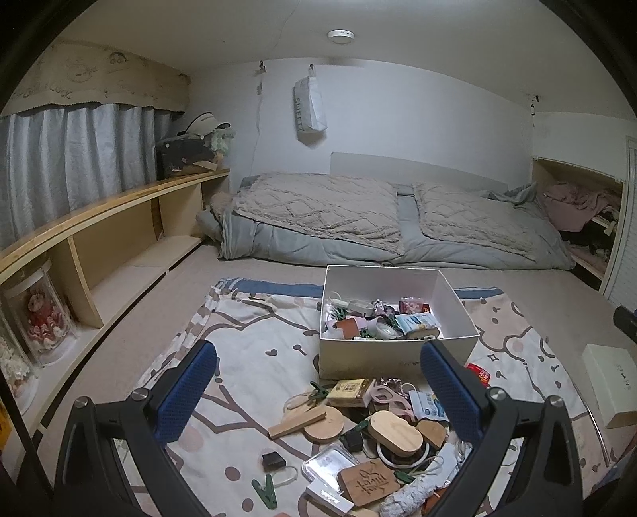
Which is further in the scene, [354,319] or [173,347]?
[354,319]

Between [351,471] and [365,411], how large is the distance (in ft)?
0.402

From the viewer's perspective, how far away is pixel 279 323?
59.2 centimetres

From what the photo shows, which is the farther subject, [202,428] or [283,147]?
[283,147]

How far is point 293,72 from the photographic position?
0.970 meters

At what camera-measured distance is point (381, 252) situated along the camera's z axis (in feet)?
3.030

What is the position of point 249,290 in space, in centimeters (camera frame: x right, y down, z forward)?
(-19.5, 5.2, 69.2)

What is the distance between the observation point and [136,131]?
744 mm

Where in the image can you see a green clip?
[265, 491]

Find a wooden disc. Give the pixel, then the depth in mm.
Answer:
(329, 423), 337 mm

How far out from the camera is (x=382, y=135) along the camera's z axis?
112.2 cm

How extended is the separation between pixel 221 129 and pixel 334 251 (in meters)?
0.809

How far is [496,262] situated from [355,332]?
838 mm

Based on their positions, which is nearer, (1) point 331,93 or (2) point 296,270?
(2) point 296,270

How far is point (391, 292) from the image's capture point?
63.6 centimetres

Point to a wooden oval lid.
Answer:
[394, 432]

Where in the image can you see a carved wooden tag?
(368, 481)

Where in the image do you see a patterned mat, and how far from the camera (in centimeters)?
(255,358), 47.8 centimeters

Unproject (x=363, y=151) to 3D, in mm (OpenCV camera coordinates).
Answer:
(251, -642, 1171)

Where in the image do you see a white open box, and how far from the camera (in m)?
(450, 294), 0.524 m

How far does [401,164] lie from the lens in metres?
1.177

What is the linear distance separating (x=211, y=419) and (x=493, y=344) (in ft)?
2.162

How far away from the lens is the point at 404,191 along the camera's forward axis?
3.843ft
